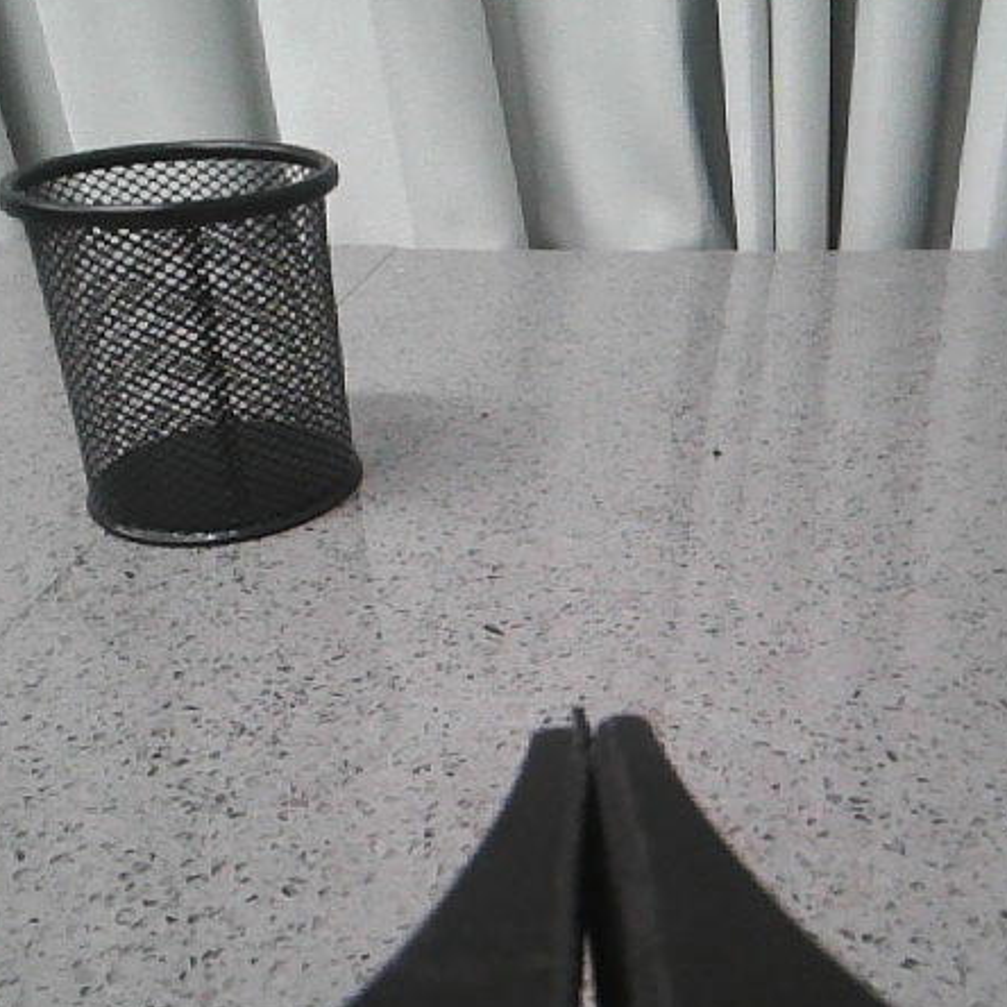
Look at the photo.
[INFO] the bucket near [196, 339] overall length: 12.8 centimetres
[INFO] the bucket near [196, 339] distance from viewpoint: 29.9 centimetres
